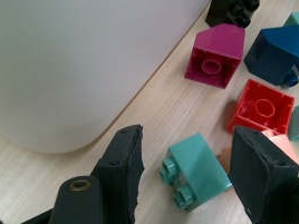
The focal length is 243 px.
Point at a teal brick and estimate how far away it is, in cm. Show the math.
Pixel: (196, 170)
Edges: (175, 144), (208, 200)
Apparent size = √((208 - 175)² + (200 - 144)²) = 65 px
Real size ≈ 3.1 cm
Depth = focal length · real size / apparent size = 243 · 3.1 / 65 = 11.6 cm
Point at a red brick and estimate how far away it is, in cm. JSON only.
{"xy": [261, 107], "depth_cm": 15.4}
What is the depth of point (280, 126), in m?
0.147
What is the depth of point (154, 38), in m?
0.133
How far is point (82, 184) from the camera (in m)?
0.072
